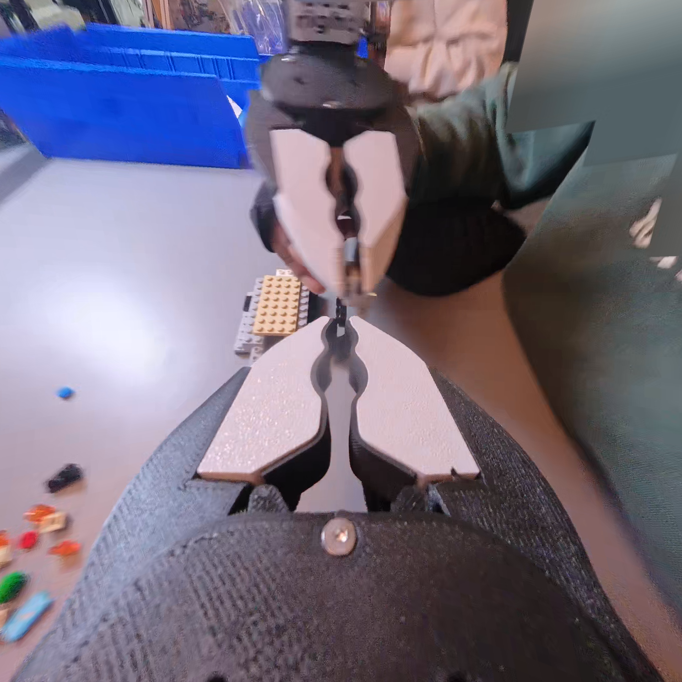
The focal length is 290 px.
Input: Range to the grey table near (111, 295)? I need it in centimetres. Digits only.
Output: 25.8
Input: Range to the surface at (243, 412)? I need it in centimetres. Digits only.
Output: 7.8
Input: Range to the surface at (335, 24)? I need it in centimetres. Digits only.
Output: 15.5
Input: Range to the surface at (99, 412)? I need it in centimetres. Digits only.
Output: 19.6
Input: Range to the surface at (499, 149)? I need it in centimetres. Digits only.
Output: 30.4
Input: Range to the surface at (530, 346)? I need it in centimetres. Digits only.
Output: 24.4
